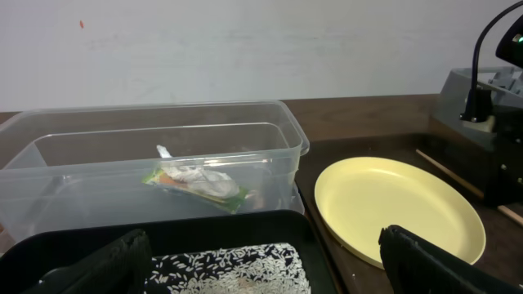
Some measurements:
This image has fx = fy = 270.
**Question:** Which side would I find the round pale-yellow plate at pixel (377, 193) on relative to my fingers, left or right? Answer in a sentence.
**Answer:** To center on the round pale-yellow plate at pixel (377, 193), the arm must translate right.

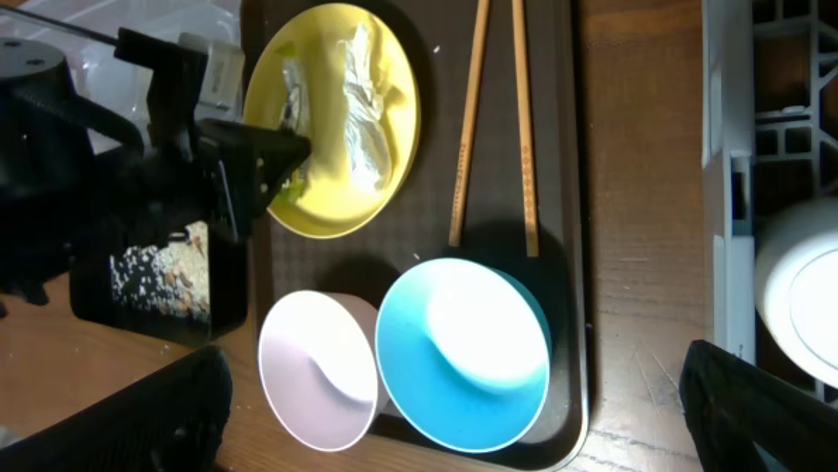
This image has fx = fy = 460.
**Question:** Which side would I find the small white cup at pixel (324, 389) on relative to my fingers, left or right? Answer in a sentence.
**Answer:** To center on the small white cup at pixel (324, 389), the arm must translate left.

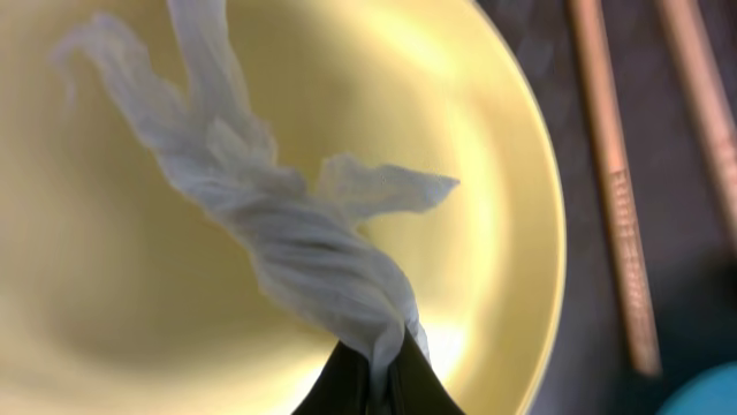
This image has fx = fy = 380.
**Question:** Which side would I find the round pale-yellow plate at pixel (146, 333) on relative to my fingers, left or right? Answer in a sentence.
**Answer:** To center on the round pale-yellow plate at pixel (146, 333), the arm must translate left.

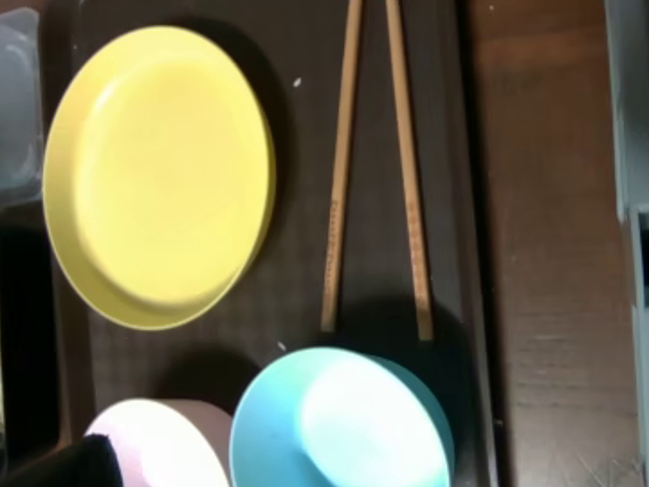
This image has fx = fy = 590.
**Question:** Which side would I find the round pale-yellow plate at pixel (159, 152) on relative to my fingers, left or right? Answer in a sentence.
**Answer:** To center on the round pale-yellow plate at pixel (159, 152), the arm must translate left.

